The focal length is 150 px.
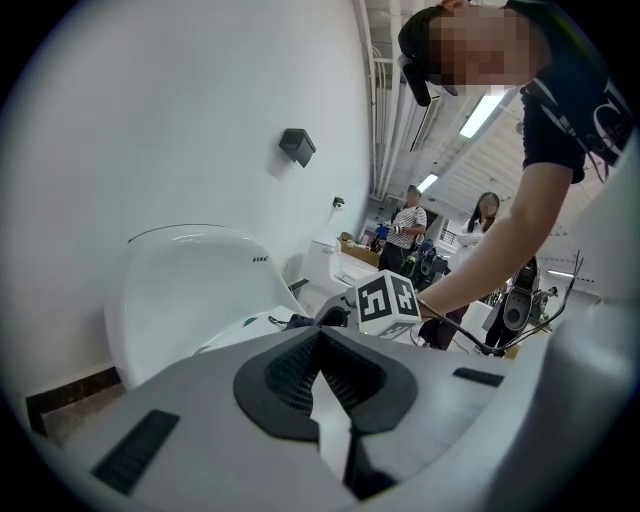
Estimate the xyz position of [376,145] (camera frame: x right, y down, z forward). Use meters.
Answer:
(1.104, -2.188, 2.538)

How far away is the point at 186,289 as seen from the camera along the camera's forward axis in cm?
18.9

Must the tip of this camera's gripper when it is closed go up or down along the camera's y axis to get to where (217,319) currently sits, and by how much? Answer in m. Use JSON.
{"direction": "down", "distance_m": 0.079}

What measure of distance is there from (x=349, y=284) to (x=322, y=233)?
83.2 cm

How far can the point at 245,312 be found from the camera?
333 mm

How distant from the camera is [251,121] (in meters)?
0.436

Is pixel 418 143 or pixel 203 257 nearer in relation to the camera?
pixel 203 257

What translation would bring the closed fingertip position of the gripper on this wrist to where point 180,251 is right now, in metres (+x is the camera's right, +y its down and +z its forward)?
(-0.217, -0.058, 0.066)

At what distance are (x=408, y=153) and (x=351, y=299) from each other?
3777 mm

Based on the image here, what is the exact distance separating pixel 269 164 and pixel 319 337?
2.506ft

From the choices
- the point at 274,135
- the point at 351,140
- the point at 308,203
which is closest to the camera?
the point at 274,135

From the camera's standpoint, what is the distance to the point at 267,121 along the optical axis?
0.497m

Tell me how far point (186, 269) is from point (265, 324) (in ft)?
0.636

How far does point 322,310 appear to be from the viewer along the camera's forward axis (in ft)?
0.950

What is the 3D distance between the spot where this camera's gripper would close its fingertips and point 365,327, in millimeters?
96

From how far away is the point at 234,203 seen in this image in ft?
1.816

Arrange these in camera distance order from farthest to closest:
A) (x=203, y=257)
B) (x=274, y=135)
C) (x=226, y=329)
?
(x=274, y=135)
(x=226, y=329)
(x=203, y=257)

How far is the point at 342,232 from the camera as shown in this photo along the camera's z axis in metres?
2.816

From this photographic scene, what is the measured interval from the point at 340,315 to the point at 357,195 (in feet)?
9.580

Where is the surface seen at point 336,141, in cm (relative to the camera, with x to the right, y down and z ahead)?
(13.6, -101.5, 116.4)

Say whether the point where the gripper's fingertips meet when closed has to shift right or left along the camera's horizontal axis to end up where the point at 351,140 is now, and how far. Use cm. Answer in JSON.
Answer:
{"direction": "right", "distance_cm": 33.9}

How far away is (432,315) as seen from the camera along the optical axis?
204 mm

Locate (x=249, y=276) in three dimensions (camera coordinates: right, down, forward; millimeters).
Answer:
(-174, 53, 342)

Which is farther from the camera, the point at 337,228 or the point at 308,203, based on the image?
the point at 337,228

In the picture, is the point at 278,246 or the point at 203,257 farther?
the point at 278,246

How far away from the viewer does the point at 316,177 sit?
111.1 cm

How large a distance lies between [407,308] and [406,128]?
118.02 inches
